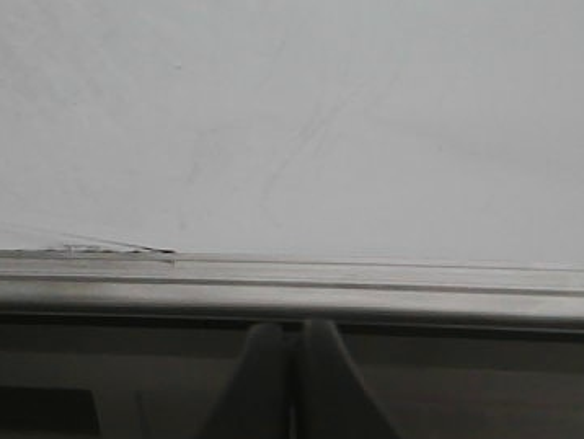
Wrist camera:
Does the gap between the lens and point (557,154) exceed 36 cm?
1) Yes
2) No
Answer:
2)
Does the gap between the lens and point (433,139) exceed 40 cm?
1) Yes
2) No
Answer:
2)
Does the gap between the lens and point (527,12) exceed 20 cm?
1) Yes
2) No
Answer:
1)
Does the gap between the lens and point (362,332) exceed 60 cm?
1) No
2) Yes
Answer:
1)
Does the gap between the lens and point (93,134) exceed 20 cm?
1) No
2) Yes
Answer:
2)
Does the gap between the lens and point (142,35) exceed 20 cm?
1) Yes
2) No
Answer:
1)
